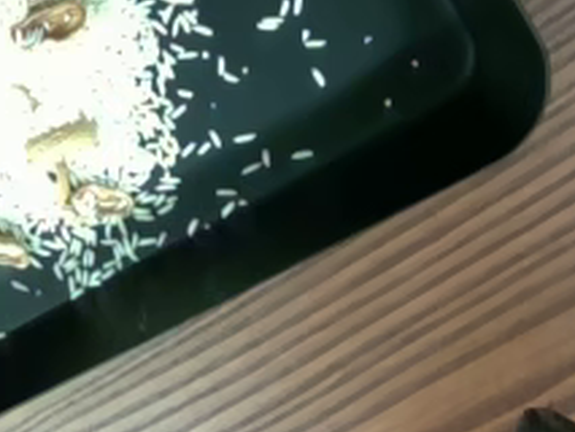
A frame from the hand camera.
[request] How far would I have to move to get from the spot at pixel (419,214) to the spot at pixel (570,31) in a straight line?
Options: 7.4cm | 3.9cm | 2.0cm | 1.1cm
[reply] 7.4cm
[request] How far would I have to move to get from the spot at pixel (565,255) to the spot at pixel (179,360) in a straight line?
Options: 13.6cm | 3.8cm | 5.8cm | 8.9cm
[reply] 13.6cm
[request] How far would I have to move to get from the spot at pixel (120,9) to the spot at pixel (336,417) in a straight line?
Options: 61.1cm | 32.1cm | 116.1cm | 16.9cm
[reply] 16.9cm
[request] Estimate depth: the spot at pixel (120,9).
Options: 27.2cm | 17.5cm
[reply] 27.2cm
